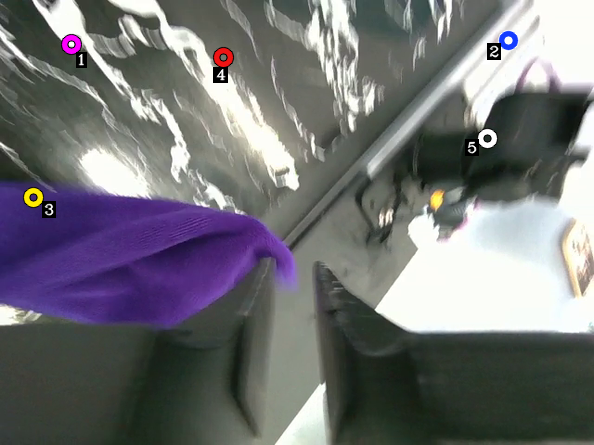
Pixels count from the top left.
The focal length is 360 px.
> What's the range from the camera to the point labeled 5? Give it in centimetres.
29.9 cm
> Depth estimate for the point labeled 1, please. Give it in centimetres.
22.2 cm
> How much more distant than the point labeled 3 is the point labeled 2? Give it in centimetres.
26.1 cm
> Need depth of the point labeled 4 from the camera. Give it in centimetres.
27.3 cm
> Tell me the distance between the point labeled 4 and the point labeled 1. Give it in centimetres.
10.0 cm
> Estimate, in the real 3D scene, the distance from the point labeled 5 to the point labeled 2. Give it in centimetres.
27.1 cm
